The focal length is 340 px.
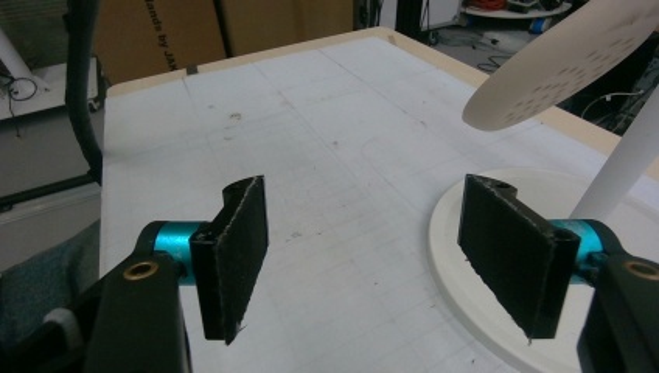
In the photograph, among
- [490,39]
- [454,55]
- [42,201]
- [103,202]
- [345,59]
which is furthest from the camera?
[490,39]

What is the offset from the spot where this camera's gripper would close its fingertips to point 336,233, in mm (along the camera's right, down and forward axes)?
(-2, 36, 188)

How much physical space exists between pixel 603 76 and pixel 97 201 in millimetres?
2122

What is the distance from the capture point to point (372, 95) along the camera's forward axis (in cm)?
49.7

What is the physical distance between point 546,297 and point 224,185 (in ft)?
1.081

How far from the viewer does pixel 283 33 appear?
191.4 cm

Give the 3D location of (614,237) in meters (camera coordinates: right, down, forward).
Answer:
(0.063, 0.011, 0.074)

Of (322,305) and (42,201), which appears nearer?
(322,305)

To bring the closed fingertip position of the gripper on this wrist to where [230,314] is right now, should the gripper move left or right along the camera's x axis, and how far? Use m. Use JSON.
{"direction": "left", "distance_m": 0.031}

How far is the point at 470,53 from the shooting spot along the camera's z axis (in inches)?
93.30

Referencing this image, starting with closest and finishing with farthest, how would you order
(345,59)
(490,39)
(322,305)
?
(322,305) → (345,59) → (490,39)

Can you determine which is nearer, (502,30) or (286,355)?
(286,355)

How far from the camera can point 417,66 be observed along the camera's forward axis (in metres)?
0.570

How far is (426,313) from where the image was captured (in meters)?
0.240

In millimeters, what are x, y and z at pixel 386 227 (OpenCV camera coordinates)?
(51, 37, 303)

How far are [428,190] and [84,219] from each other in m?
1.318

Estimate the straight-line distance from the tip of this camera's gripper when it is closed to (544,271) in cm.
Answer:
5.7

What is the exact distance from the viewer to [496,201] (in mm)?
86

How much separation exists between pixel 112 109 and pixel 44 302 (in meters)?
0.280

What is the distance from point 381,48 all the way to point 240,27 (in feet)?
4.640

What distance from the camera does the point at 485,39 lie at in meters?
2.551

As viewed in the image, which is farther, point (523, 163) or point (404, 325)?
point (523, 163)

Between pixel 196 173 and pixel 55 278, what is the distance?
21.5 centimetres

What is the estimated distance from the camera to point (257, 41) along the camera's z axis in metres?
1.872

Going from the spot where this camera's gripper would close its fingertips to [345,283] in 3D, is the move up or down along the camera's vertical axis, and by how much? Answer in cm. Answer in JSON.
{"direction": "down", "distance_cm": 6.9}

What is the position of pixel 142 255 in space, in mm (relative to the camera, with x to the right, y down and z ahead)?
(-39, 15, 70)

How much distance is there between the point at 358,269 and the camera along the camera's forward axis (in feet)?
0.891
